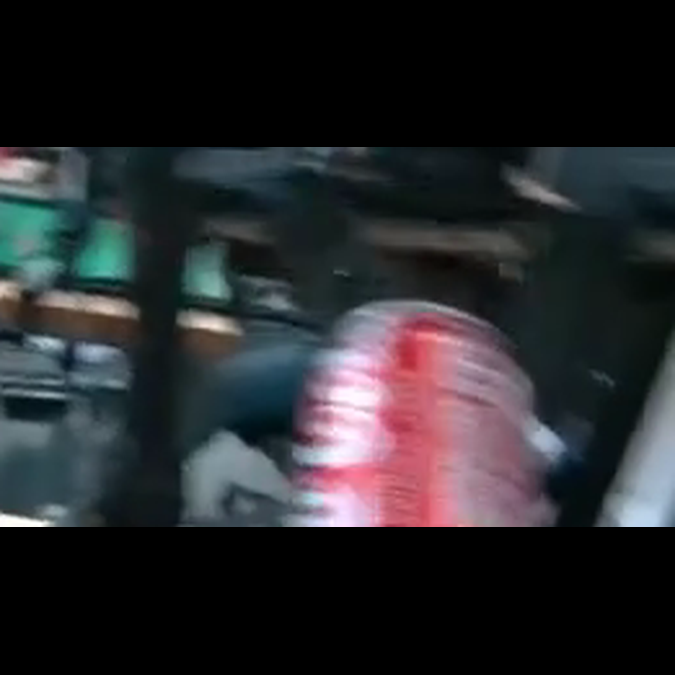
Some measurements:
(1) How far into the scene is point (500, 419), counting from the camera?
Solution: 266 mm
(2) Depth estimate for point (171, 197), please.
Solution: 585 mm
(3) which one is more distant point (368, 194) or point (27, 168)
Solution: point (27, 168)
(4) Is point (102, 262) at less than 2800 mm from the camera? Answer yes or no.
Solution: yes
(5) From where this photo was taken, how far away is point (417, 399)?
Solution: 260 mm
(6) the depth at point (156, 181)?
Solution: 580 mm
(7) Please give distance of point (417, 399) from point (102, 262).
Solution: 1667 mm
